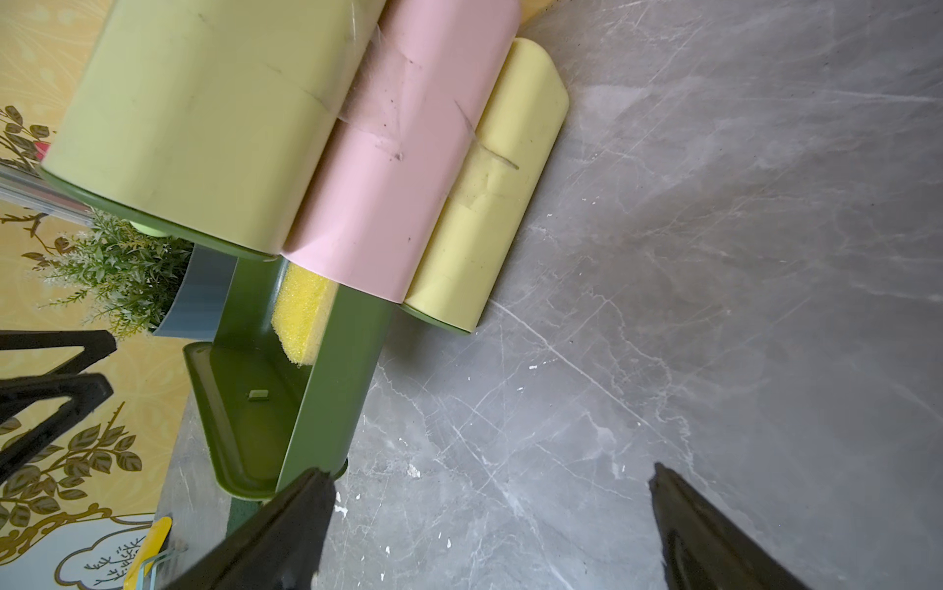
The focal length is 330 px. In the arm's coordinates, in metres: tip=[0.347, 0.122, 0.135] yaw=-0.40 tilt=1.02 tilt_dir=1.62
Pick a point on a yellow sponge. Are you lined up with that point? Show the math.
Yellow sponge: pixel (306, 293)
Spot straight below the gripper: (611, 470)
Gap right in the picture ≈ -0.187 m
Gap up in the picture ≈ 0.112 m
Picture right, in the arm's axes = (cos(yaw), sin(yaw)) = (cos(-0.40), sin(-0.40)) = (0.921, -0.389)
Picture up, in the arm's axes = (-sin(yaw), cos(yaw)) = (0.389, 0.921)
Move = gap right × picture right + gap up × picture up = -0.187 × (0.921, -0.389) + 0.112 × (0.389, 0.921) = (-0.129, 0.176) m
Target = tip + move = (0.347, 0.122) + (-0.129, 0.176) = (0.218, 0.298) m
Distance to move = √((-0.129)² + 0.176²) = 0.218 m
Lined up (within 0.02 m)? 0.218 ≥ 0.02, so no
